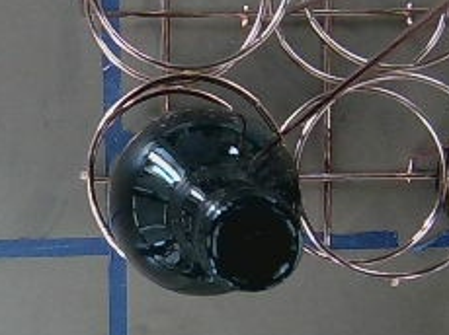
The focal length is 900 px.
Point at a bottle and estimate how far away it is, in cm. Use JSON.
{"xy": [211, 238], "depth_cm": 24.0}
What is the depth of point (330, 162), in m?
0.487
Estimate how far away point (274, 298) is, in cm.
49.3
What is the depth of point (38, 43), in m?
0.485
